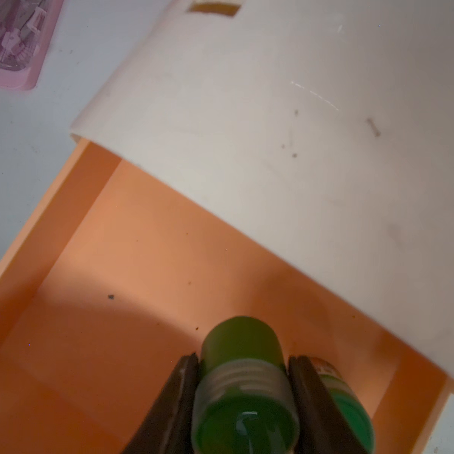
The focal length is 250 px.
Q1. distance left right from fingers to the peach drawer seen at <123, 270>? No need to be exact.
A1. 7 cm left

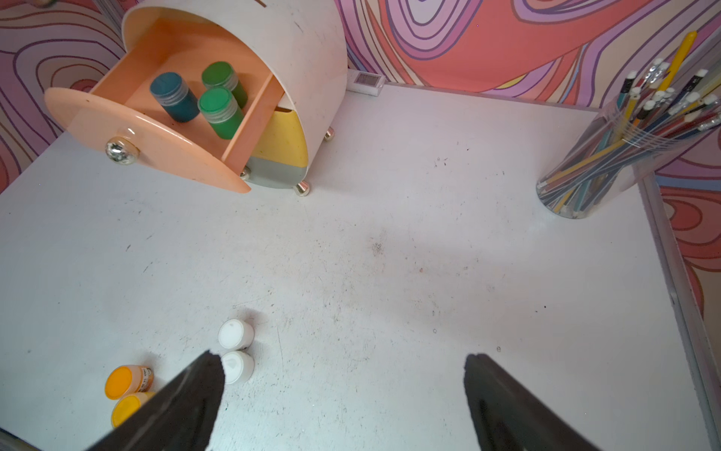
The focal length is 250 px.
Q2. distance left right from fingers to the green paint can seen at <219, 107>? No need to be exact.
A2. 13 cm left

